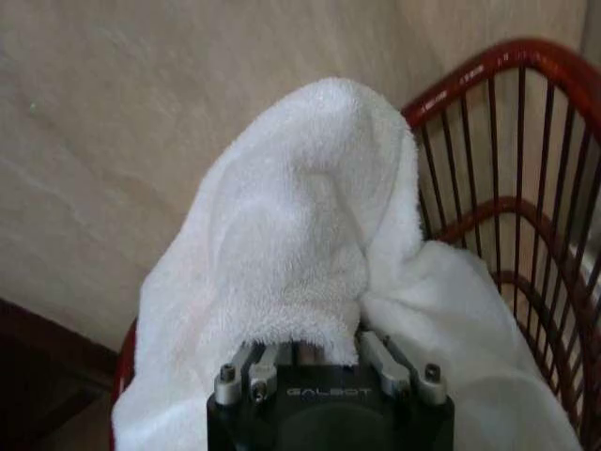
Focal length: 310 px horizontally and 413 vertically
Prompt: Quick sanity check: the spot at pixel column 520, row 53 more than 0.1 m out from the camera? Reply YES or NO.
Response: YES.

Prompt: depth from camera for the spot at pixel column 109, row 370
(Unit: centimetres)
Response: It's 35.2 cm away.

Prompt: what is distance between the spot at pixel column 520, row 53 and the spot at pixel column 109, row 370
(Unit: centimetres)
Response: About 46.0 cm, straight-line.

